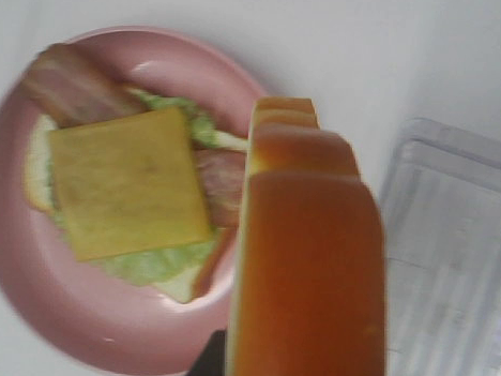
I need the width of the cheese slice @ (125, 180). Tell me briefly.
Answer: I'd say 85 mm.
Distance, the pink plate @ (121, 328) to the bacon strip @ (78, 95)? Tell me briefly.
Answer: That's roughly 144 mm.
